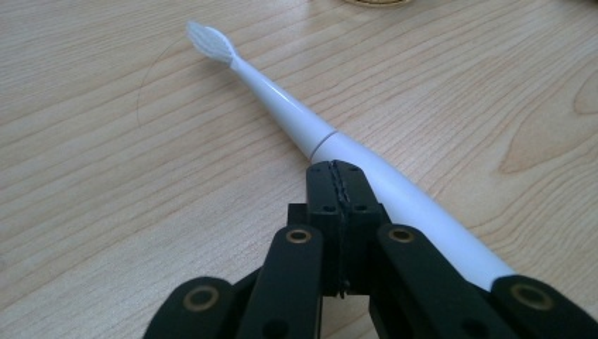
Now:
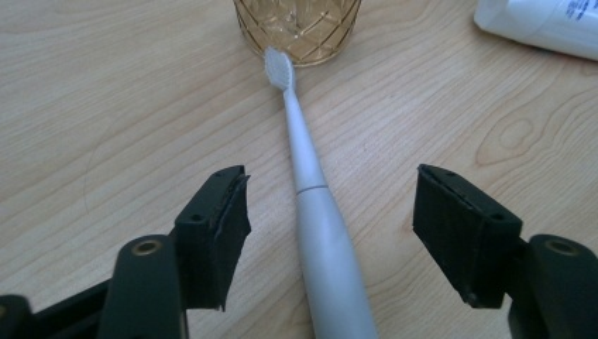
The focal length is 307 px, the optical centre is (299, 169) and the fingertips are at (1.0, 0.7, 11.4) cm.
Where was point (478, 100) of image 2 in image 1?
[555, 62]
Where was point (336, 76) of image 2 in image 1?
[413, 19]
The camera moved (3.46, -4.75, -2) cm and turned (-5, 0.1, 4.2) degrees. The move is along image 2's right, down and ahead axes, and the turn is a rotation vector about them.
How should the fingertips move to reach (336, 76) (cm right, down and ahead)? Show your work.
Same point in image 1: (413, 19)
Lens distortion: small
Without the rotation = (413, 19) rotated by (5, -0.1, -4.2) degrees = (405, -24)
Disparity in y = -24 - 76 = -100 px
Pixels from centre = -24 - 169 = -193 px
Depth = (focal length * move down - pixels from centre * move ahead) / disparity = (307 * (-4.75) - (-193) * (-2)) / (-100) = (-1458.25 - 386) / (-100) = -1844.25 / (-100) = 18.4 cm
Right of the camera = (x - centre x) * depth / focal length = (336 - 299) * 18.4 / 307 = 2.2 cm
Down from the camera = (y - centre y) * depth / focal length = (76 - 169) * 18.4 / 307 = -5.6 cm
Offset = (right, down, depth) - fingertips = (2.2, -5.6, 18.4) - (1.0, 0.7, 11.4) = (1.2, -6.3, 7.0) cm
Between the fingers? no
